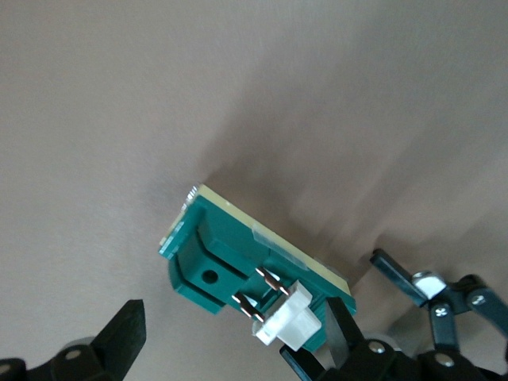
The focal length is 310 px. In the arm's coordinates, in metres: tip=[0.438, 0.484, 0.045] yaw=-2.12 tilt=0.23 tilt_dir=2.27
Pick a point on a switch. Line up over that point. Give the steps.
Switch: at (231, 247)
Where the gripper would land: (235, 303)
Error right in the picture ~ -0.001 m
Error up in the picture ~ 0.036 m
Picture right, in the arm's axes = (cos(yaw), sin(yaw)) = (cos(-2.12), sin(-2.12)) = (-0.522, -0.853)
Picture up, in the arm's axes = (-sin(yaw), cos(yaw)) = (0.853, -0.522)
Move = error right * picture right + error up * picture up = -0.001 * (-0.522, -0.853) + 0.036 * (0.853, -0.522) = (0.031, -0.018) m
Goal = tip + move = (0.438, 0.484) + (0.031, -0.018) = (0.469, 0.466) m
Length of the move = sqrt(0.031**2 + (-0.018)**2) = 0.036 m
Lined up before moving (within 0.02 m)? 0.036 >= 0.02, so no
